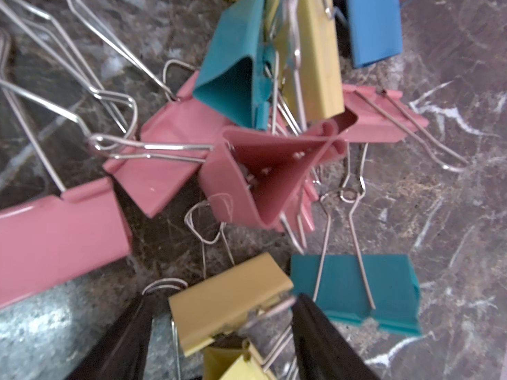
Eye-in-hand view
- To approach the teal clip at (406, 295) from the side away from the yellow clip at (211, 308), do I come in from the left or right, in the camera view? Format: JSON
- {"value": "right"}
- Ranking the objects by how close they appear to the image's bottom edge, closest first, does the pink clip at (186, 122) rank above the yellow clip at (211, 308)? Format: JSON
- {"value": "no"}
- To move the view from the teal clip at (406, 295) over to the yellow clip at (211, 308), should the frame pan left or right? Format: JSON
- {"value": "left"}
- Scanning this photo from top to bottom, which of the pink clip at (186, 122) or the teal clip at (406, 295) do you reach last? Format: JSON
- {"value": "the teal clip"}
